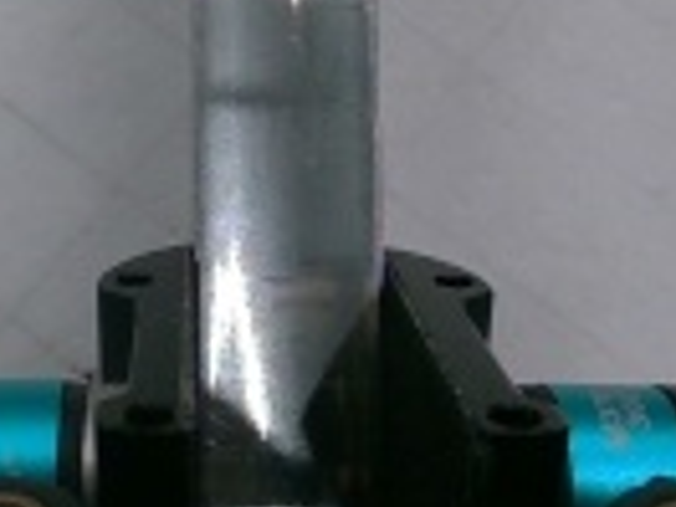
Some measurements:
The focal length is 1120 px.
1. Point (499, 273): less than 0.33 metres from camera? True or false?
true
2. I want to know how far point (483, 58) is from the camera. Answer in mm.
around 142 millimetres
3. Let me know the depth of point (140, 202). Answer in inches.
around 5.1 inches
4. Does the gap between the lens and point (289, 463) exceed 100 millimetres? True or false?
false
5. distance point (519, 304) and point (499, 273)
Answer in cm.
around 0.4 centimetres
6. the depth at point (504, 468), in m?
around 0.071 metres
